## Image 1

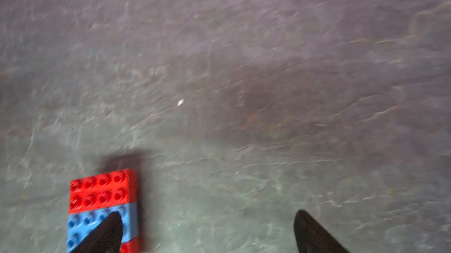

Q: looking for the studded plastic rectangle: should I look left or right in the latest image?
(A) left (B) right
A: A
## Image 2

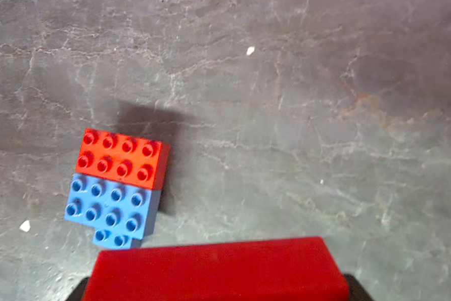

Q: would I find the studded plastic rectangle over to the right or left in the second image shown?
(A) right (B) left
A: B
